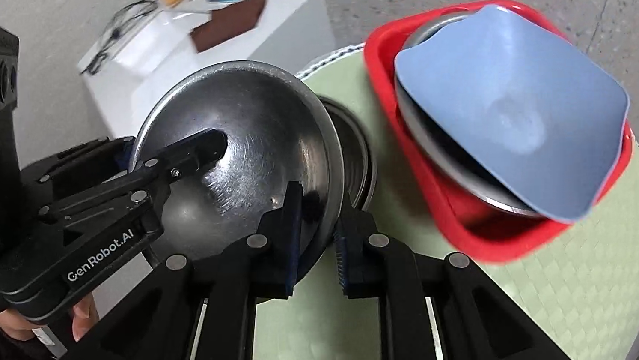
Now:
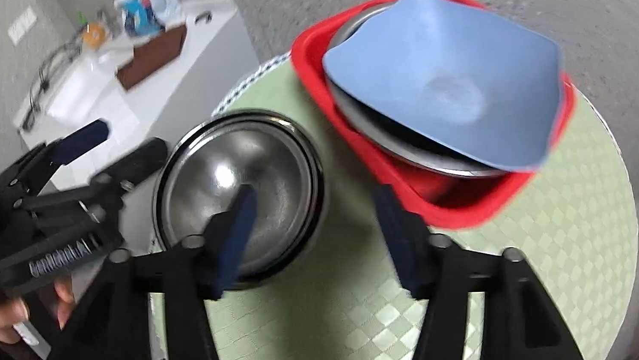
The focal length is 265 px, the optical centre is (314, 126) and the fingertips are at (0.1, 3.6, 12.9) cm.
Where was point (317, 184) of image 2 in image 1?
[363, 185]
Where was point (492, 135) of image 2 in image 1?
[543, 172]
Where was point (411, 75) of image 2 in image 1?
[479, 90]
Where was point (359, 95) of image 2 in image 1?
[422, 102]
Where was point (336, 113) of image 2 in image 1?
[397, 115]
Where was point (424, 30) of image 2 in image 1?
[499, 46]
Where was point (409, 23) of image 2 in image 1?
[486, 37]
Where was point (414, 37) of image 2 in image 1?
[489, 52]
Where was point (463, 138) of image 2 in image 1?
[512, 169]
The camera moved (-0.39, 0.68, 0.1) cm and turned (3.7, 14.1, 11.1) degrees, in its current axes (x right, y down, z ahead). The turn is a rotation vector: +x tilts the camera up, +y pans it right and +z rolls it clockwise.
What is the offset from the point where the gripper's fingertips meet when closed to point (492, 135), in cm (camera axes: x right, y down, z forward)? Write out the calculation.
In image 1: (543, 172)
Lens distortion: too large to triangulate
Depth by eye ≈ 15.0 cm
Right of the camera ≈ 12.1 cm
Down from the camera ≈ 0.6 cm
Offset = (right, down, depth) - fingertips = (12.1, 0.6, 15.0) - (0.1, 3.6, 12.9) = (12.0, -3.0, 2.1) cm
Between the fingers? no
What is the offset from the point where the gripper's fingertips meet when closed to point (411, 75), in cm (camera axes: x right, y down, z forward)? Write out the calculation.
In image 1: (479, 90)
Lens distortion: too large to triangulate
Depth by eye ≈ 21.6 cm
Right of the camera ≈ 8.5 cm
Down from the camera ≈ -4.4 cm
Offset = (right, down, depth) - fingertips = (8.5, -4.4, 21.6) - (0.1, 3.6, 12.9) = (8.4, -8.0, 8.7) cm
Between the fingers? no
